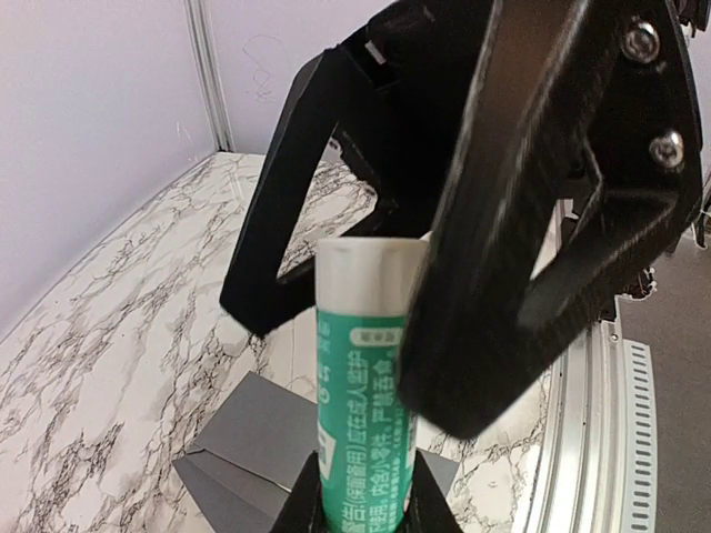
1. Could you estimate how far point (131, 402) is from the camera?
approx. 33.1 centimetres
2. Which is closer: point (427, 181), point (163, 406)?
point (427, 181)
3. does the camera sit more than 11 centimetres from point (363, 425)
no
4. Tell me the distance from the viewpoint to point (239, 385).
approx. 34.6 centimetres
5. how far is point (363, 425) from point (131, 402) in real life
approx. 38.1 centimetres
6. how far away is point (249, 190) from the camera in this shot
approx. 62.8 centimetres
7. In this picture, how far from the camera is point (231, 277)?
approx. 8.8 centimetres
